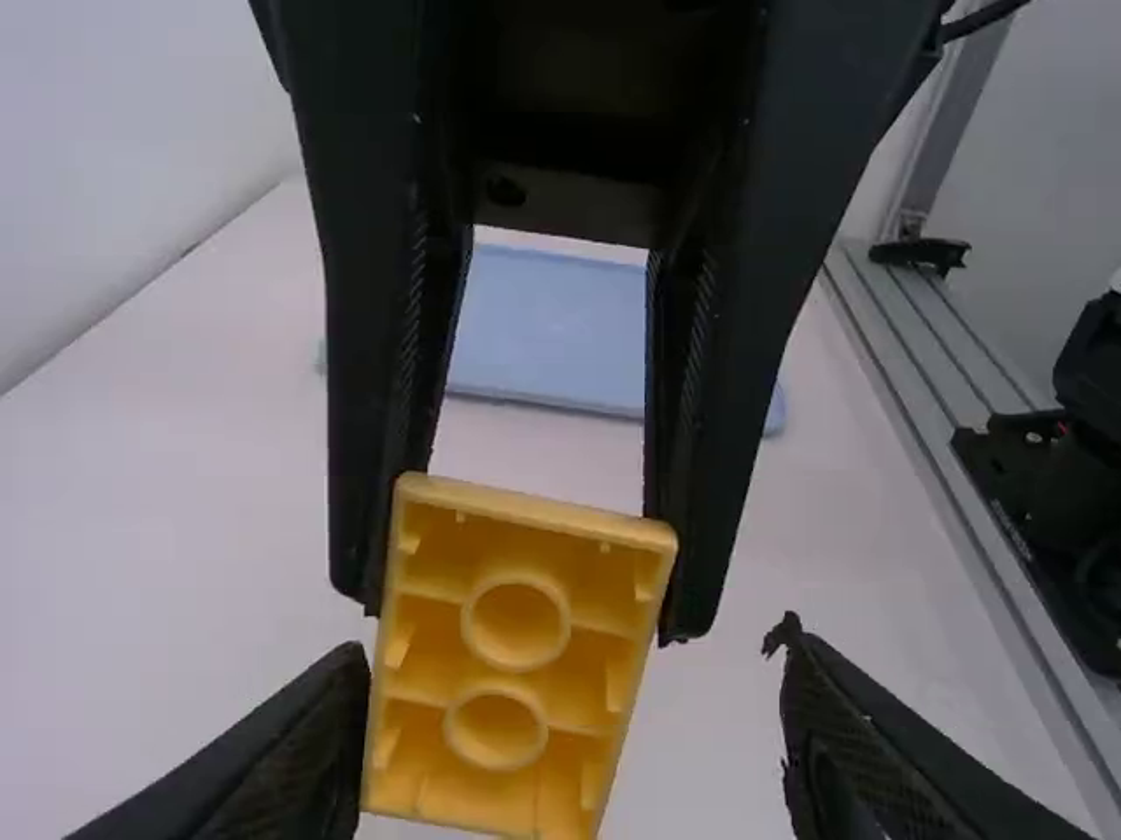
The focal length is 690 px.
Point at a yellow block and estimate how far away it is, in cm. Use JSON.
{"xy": [522, 599], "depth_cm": 7.9}
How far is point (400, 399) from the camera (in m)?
0.073
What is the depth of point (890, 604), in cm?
41.9
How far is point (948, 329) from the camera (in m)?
0.688
